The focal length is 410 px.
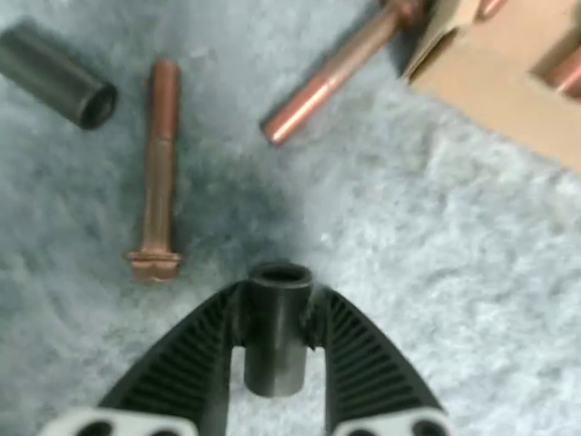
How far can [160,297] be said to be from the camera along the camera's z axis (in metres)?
0.140

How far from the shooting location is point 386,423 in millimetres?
72

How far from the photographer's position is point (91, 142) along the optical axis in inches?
5.56

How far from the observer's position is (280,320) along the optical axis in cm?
11.2

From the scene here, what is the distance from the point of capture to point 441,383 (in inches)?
5.82

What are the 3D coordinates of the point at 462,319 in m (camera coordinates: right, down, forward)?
(0.059, 0.037, 0.150)

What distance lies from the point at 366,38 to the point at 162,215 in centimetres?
9.3

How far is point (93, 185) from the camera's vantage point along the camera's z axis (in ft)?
0.462

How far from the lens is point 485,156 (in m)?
0.155

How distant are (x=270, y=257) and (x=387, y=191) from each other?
0.049 meters

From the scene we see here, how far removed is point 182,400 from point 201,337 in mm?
18

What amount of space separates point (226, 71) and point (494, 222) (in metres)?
0.113

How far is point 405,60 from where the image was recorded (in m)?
0.153

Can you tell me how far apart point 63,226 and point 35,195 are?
1.4 centimetres

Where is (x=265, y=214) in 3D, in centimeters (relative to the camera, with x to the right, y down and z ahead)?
(-1.3, -0.1, 14.4)

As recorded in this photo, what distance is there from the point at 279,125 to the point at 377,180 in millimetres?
40

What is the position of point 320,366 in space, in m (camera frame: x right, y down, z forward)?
(0.007, 0.052, 0.144)

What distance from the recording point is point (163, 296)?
14.0cm
